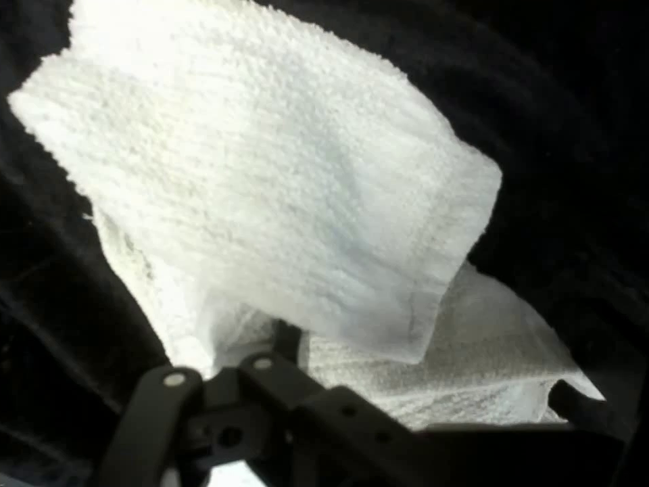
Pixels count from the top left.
What's nearer the camera in this picture, pixel (303, 245) or pixel (122, 358)?
(A) pixel (122, 358)
(B) pixel (303, 245)
=> (B) pixel (303, 245)
Pixel (303, 245) to pixel (128, 451), how far?
(A) 12 centimetres
(B) 8 centimetres
(C) 20 centimetres
(D) 33 centimetres
=> (B) 8 centimetres
What's the distance between pixel (428, 55) and pixel (122, 358)?
(A) 4 centimetres
(B) 8 centimetres
(C) 17 centimetres
(D) 35 centimetres
=> (C) 17 centimetres
